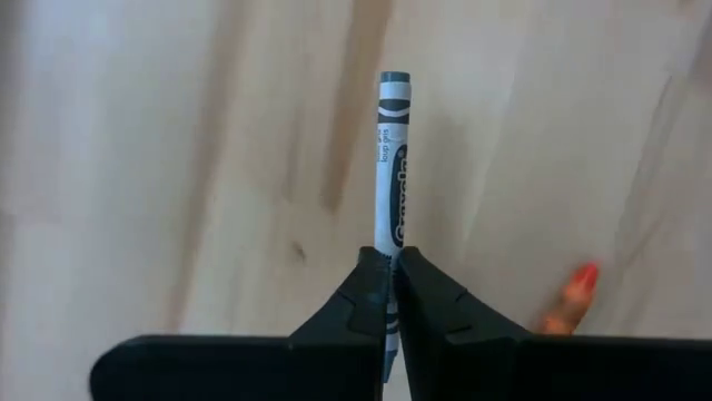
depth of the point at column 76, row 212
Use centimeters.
11.5 cm
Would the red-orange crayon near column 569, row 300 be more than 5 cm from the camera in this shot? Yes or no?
Yes
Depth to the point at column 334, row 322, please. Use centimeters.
6.2 cm
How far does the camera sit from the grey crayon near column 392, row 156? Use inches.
3.6 in
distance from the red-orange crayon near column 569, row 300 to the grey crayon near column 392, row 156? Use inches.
2.9 in
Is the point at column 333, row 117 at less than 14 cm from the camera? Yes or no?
Yes
